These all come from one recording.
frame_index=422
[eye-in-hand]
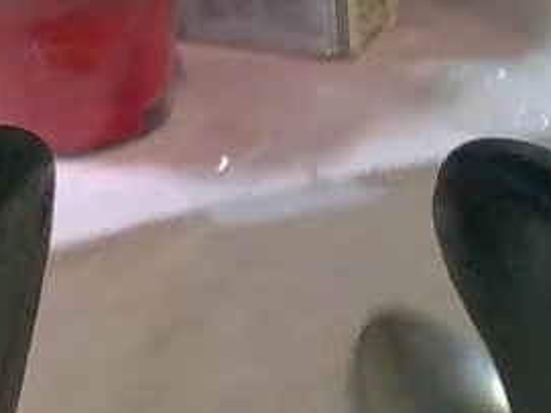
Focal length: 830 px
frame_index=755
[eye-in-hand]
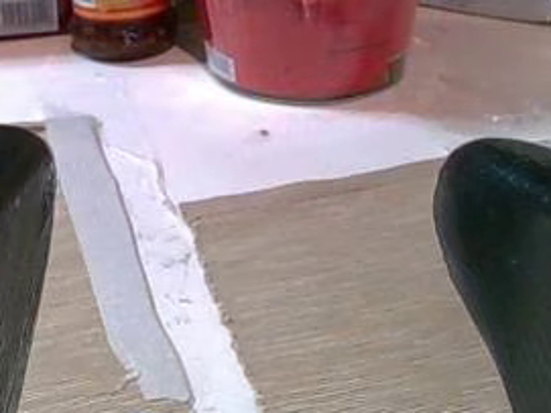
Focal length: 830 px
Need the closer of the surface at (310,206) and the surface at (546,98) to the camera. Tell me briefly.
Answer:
It's the surface at (310,206).
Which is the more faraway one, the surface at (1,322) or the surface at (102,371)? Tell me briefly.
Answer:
My answer is the surface at (102,371).
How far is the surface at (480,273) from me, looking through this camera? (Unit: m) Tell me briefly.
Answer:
Maybe 0.101 m.
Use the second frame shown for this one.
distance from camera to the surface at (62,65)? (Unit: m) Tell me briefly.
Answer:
Maybe 0.448 m.
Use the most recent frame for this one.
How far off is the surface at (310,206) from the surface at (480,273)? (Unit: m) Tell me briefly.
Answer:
Roughly 0.224 m.
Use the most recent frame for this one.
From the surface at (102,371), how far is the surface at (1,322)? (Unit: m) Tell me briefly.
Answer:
That's roughly 0.176 m.
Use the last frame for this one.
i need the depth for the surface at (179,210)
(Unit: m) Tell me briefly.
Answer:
It's 0.322 m away.
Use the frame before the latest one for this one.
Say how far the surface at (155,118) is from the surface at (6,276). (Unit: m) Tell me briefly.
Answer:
Approximately 0.317 m.
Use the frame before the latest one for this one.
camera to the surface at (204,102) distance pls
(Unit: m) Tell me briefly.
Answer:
Depth: 0.422 m.
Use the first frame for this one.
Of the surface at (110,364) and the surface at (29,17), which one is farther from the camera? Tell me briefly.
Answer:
It would be the surface at (29,17).
